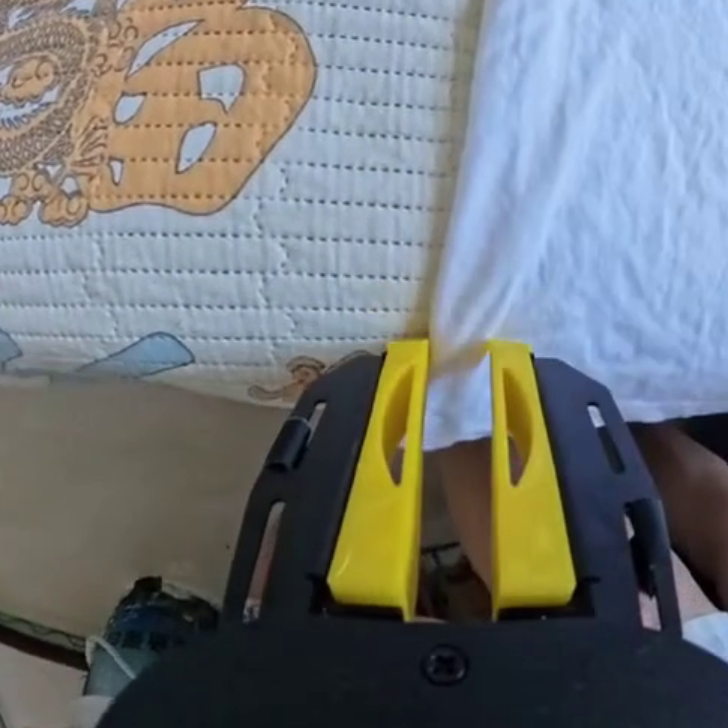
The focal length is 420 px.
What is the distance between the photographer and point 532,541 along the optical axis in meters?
0.066

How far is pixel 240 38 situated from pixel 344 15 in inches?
1.66

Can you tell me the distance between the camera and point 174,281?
0.516 feet

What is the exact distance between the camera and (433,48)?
0.455 ft

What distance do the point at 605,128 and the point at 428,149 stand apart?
0.084 metres

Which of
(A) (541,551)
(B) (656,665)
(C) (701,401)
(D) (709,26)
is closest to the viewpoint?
(B) (656,665)

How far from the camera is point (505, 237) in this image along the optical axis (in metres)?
0.157

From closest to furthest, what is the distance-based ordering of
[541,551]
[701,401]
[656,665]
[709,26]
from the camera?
[656,665]
[541,551]
[709,26]
[701,401]

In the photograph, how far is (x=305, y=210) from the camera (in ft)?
0.500

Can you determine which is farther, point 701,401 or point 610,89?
point 701,401

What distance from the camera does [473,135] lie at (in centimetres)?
14.5

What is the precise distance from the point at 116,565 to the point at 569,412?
107.3 cm

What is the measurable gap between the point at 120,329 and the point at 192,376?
0.121 feet

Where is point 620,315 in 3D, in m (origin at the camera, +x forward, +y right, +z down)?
(0.178, 0.124, -0.023)

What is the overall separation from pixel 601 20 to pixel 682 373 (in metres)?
0.200

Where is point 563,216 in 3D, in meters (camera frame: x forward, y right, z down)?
(0.158, 0.083, -0.063)

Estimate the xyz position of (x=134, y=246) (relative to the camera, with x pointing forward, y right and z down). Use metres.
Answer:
(0.150, -0.091, -0.043)

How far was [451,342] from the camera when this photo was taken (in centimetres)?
16.7

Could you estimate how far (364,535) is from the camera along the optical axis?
0.073 meters

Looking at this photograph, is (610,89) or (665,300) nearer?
(610,89)

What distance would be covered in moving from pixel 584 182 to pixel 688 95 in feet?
0.293

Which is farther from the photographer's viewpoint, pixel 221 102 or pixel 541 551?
pixel 221 102

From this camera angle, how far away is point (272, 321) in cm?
16.8
